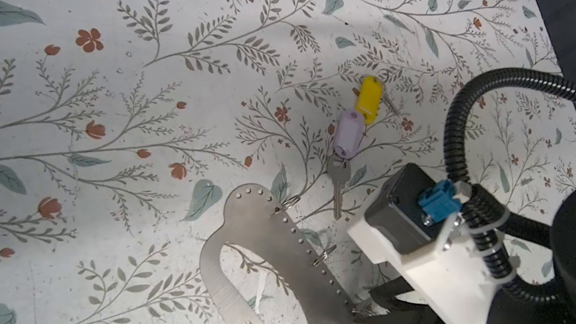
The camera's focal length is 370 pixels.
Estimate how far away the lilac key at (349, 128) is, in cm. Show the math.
Physical size ~ 4.7 cm
Endpoints: (341, 158), (355, 110)
Size in pixels = sqrt((355 - 341)**2 + (158 - 110)**2) = 50 px
Distance from the camera = focal length * physical size / size in pixels = 370 * 4.7 / 50 = 34.8 cm
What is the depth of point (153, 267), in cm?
24.0
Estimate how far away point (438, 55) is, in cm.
42.1
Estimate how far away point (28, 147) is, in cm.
22.1
